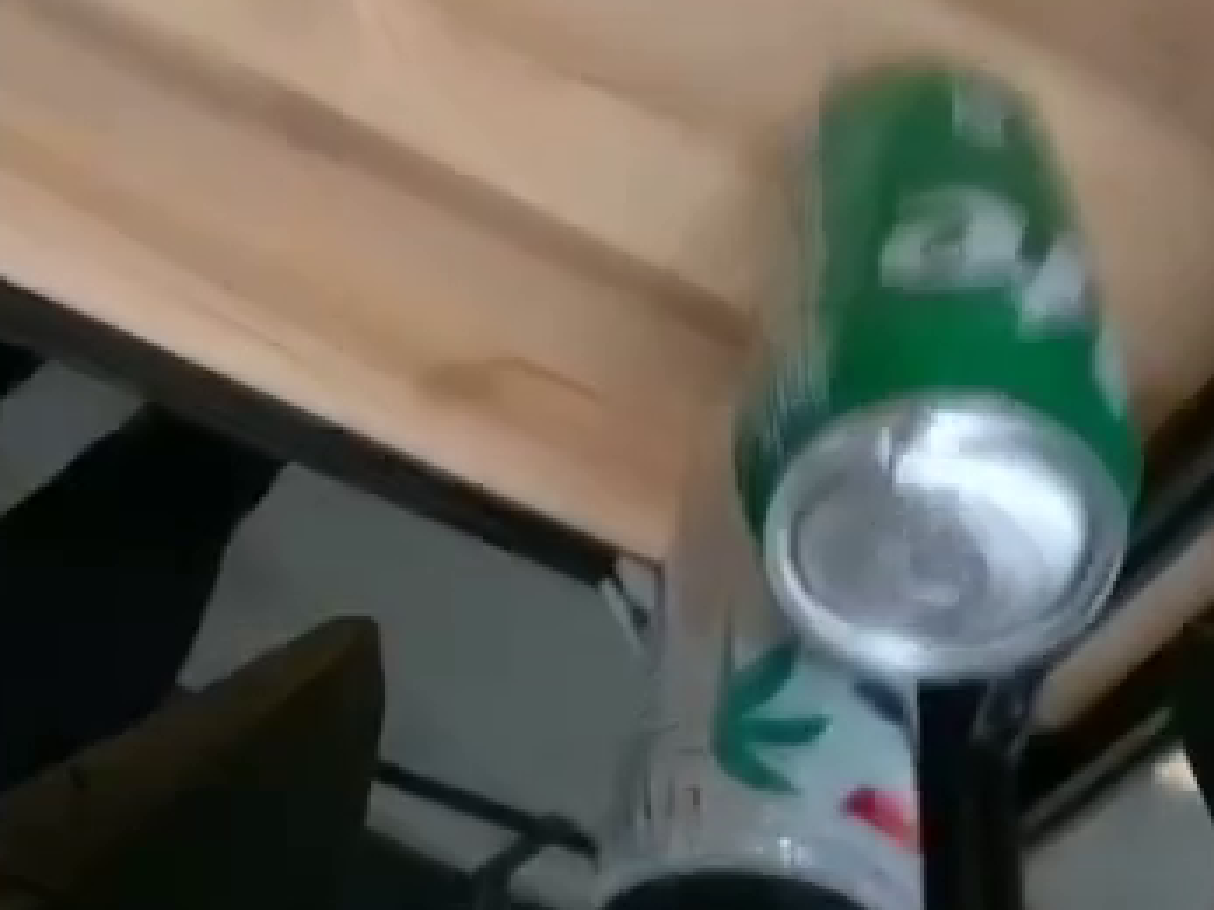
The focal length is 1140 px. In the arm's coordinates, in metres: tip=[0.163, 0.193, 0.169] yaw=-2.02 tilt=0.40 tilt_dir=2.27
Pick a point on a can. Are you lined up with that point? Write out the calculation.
Can: pixel (932, 432)
Where the gripper would land: (896, 10)
Gap right in the picture ~ 0.012 m
Gap up in the picture ~ -0.019 m
Picture right, in the arm's axes = (cos(yaw), sin(yaw)) = (cos(-2.02), sin(-2.02)) = (-0.434, -0.901)
Picture up, in the arm's axes = (-sin(yaw), cos(yaw)) = (0.901, -0.434)
Move = gap right * picture right + gap up * picture up = 0.012 * (-0.434, -0.901) + (-0.019) * (0.901, -0.434) = (-0.022, -0.003) m
Target = tip + move = (0.163, 0.193) + (-0.022, -0.003) = (0.141, 0.190) m
Length of the move = sqrt((-0.022)**2 + (-0.003)**2) = 0.022 m
Lined up (within 0.02 m)? 0.022 >= 0.02, so no
